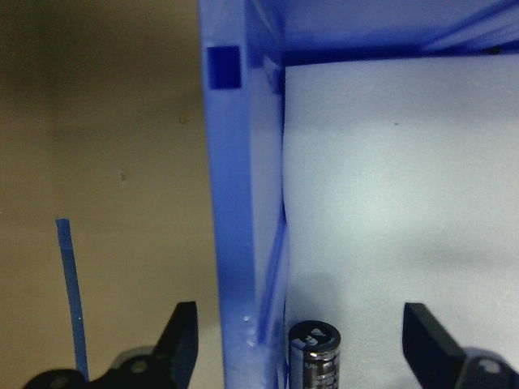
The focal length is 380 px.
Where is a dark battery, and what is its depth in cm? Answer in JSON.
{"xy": [314, 340], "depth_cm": 21.7}
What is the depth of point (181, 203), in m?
0.248
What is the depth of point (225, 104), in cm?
10.1
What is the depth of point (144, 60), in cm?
23.1
